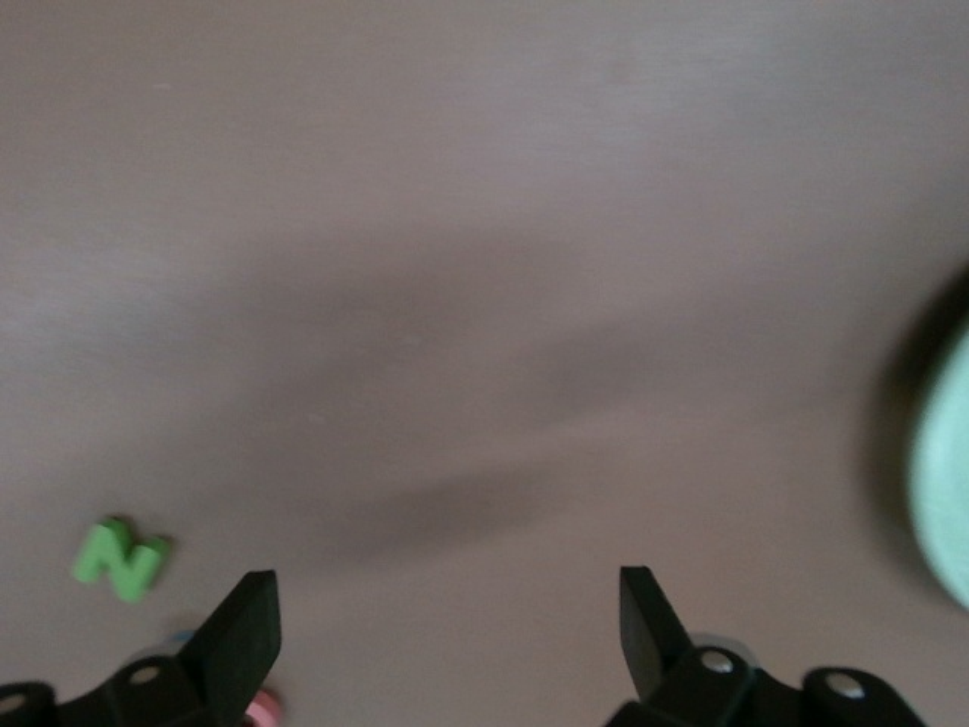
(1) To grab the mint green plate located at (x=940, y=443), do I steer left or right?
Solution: Right
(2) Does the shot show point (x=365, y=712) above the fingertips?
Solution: No
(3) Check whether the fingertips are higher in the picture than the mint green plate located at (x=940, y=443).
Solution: No
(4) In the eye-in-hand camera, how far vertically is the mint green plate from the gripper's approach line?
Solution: 1.9 cm up
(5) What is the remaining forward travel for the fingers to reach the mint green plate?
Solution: About 7.7 cm
